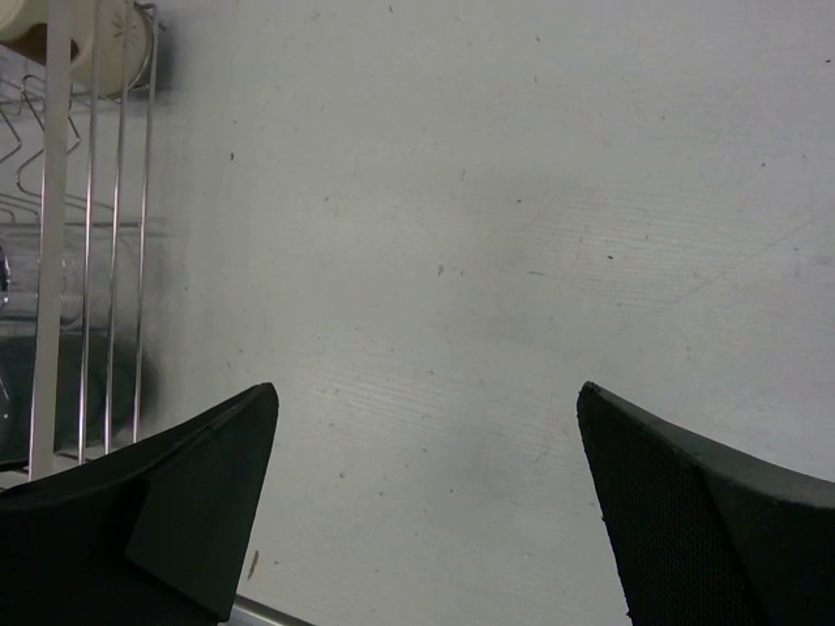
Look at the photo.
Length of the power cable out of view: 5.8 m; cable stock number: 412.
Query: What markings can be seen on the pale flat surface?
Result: It has small dark specks and faint scratches scattered across it.
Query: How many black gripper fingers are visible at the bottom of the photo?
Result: Two
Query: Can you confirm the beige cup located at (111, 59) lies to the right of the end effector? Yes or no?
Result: no
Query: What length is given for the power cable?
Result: 5.8 m
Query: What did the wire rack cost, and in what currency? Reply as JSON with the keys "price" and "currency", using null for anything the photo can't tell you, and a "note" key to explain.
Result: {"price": null, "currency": null, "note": "The photo can't show what the rack cost."}
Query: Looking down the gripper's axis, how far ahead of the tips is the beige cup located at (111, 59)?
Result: about 29.7cm
